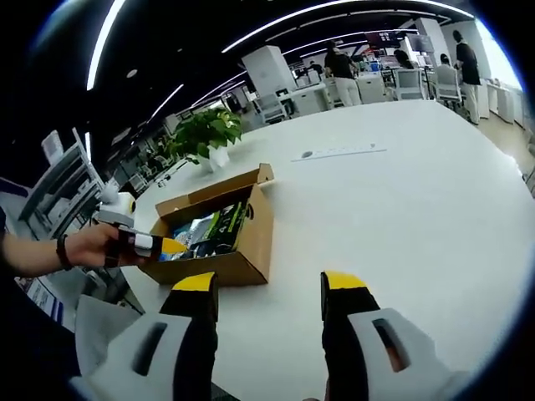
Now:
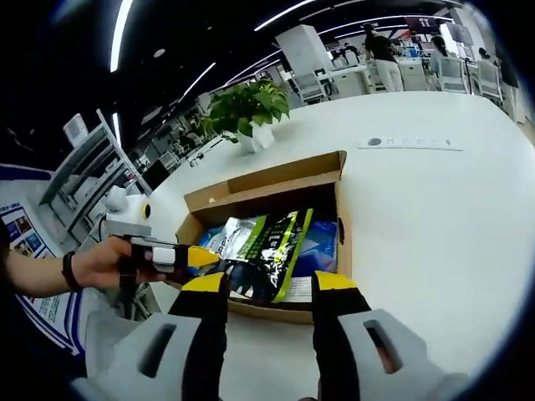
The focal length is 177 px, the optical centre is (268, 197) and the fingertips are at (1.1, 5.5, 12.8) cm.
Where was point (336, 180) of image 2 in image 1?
[255, 183]
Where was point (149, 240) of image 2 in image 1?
[132, 229]
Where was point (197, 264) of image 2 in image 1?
[170, 252]
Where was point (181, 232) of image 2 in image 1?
[153, 231]
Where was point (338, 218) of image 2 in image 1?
[248, 204]
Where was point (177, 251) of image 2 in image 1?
[154, 239]
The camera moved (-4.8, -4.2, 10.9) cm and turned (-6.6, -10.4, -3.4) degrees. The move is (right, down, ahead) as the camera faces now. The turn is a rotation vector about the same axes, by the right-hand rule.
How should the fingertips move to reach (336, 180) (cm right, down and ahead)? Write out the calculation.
In image 1: (255, 183)
Lens distortion: too large to triangulate
Depth by eye: about 20.6 cm
Right of the camera: about 8.4 cm
Down from the camera: about -2.2 cm
Offset = (right, down, depth) - fingertips = (8.4, -2.2, 20.6) - (1.1, 5.5, 12.8) = (7.3, -7.7, 7.8) cm
Would the fingertips close on that exact spot? no
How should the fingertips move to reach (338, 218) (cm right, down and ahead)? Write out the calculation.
In image 1: (248, 204)
Lens distortion: small
With the camera's turn undone = (248, 204) rotated by (6.6, 10.4, 3.4) degrees = (280, 183)
Parallax in x = 280 - 338 = -58 px
Pixels from centre = 280 - 268 = 12 px
Depth = (focal length * move right - pixels from centre * move ahead) / parallax = (177 * (-4.8) - 12 * 10.9) / (-58) = (-849.6 - 130.8) / (-58) = -980.4 / (-58) = 16.9 cm
Right of the camera: about 7.2 cm
Down from the camera: about 2.1 cm
Offset = (right, down, depth) - fingertips = (7.2, 2.1, 16.9) - (1.1, 5.5, 12.8) = (6.1, -3.4, 4.1) cm
Would the fingertips close on that exact spot? no
